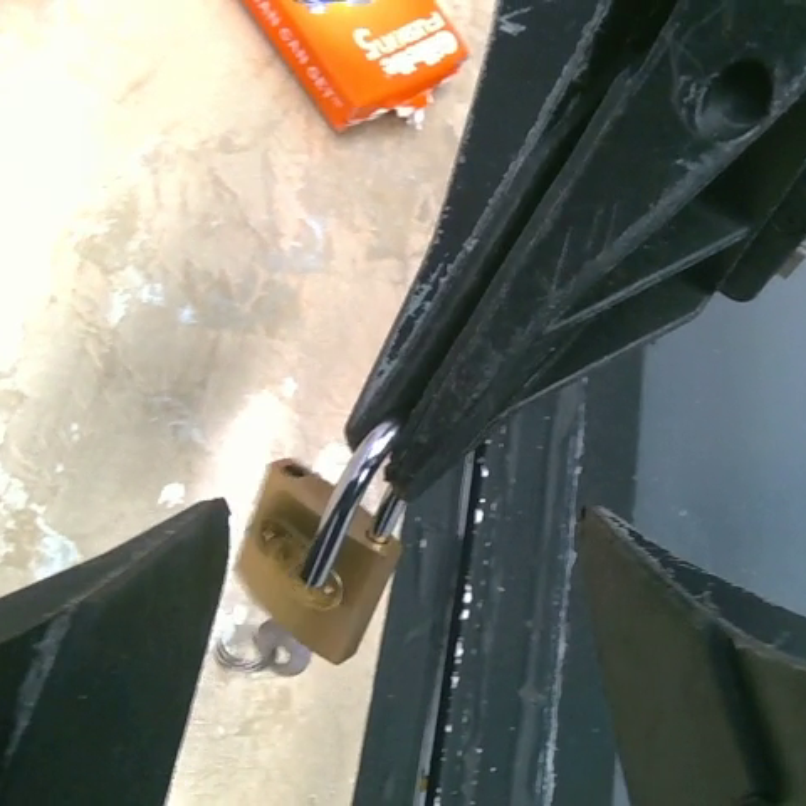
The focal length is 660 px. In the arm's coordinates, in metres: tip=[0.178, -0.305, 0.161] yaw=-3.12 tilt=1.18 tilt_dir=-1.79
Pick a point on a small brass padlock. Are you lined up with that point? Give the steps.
Small brass padlock: pixel (328, 617)
Going straight down, the gripper lands at: (234, 549)
Error right in the picture: about -0.013 m (as if seen from straight overhead; perspective puts the point's pixel right of the landing spot)
Error up in the picture: about -0.022 m
Picture right, in the arm's axes = (cos(yaw), sin(yaw)) = (cos(-3.12), sin(-3.12)) = (-1.000, -0.022)
Picture up, in the arm's axes = (-sin(yaw), cos(yaw)) = (0.022, -1.000)
Move = error right * picture right + error up * picture up = -0.013 * (-1.000, -0.022) + (-0.022) * (0.022, -1.000) = (0.013, 0.022) m
Goal = tip + move = (0.178, -0.305) + (0.013, 0.022) = (0.191, -0.283) m
Distance to move = sqrt(0.013^2 + 0.022^2) = 0.026 m
Lined up (within 0.02 m)? 0.026 >= 0.02, so no
